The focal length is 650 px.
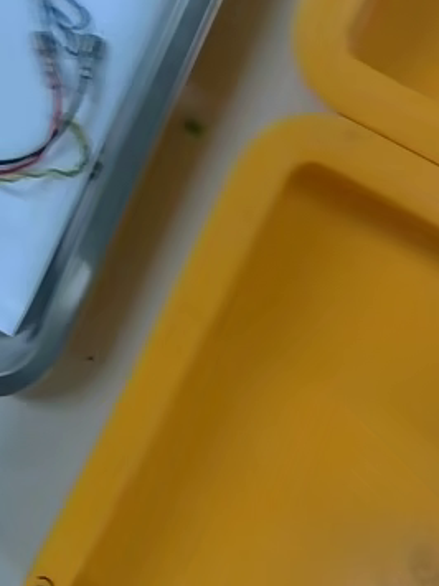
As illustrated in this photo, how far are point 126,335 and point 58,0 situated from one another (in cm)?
14.0

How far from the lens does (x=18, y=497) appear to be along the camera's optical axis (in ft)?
1.019

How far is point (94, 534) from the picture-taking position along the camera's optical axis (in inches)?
9.47

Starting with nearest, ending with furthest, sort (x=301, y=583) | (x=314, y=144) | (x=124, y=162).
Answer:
(x=314, y=144), (x=124, y=162), (x=301, y=583)

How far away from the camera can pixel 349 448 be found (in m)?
0.286

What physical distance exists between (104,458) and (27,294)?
3.62 inches

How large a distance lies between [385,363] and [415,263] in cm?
4.4

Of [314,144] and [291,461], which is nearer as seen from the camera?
[314,144]

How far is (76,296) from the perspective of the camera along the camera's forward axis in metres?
0.260

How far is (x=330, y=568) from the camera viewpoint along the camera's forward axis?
0.300 meters

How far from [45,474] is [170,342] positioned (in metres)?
0.133

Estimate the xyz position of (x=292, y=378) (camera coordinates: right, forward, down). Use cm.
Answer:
(3.1, 28.1, 3.7)

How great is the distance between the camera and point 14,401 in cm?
29.9

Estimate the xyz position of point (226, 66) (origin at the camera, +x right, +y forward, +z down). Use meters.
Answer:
(0.003, 0.256, -0.089)

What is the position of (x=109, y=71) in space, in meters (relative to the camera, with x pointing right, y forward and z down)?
(-0.044, 0.260, -0.089)

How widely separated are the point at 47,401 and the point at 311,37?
7.68 inches

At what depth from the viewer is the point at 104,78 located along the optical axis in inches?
10.28

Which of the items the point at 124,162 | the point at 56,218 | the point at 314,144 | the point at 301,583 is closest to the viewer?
the point at 314,144

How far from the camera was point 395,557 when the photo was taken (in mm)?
296

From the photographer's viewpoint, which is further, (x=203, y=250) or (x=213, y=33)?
(x=213, y=33)

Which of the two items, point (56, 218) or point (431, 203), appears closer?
point (431, 203)

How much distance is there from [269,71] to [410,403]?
0.148 m

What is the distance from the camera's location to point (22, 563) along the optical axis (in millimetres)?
319
